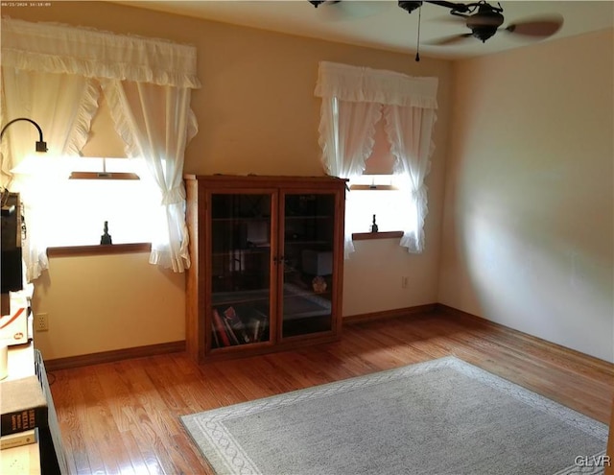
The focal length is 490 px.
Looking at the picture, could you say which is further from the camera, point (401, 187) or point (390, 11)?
point (401, 187)

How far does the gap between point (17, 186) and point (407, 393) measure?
9.15ft

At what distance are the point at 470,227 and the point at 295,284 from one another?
188 centimetres

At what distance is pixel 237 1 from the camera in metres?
3.14

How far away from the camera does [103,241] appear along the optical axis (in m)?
3.40

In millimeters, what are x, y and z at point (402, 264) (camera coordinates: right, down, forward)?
(936, 263, 4758)

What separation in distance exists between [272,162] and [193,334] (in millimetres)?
1476

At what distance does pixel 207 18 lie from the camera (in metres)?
3.50

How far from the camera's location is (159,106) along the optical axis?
341cm

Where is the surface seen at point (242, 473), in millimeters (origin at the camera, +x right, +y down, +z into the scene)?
(-303, 1106, 2273)

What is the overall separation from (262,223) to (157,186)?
0.79 meters

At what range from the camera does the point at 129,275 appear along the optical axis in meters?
3.52

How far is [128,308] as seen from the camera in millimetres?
3543

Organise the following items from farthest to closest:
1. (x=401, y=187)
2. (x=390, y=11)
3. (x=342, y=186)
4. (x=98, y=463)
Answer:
(x=401, y=187)
(x=342, y=186)
(x=390, y=11)
(x=98, y=463)

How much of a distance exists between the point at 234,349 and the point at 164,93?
191 centimetres

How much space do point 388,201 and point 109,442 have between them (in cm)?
315

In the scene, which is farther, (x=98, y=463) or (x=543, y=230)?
(x=543, y=230)

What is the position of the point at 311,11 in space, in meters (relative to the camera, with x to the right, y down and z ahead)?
(0.03, -1.53, 3.29)

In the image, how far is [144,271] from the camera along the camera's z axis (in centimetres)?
356

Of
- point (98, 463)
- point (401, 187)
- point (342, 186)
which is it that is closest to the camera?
point (98, 463)

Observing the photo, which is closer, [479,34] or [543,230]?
[479,34]

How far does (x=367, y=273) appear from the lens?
455cm

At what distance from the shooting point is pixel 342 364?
3590 millimetres
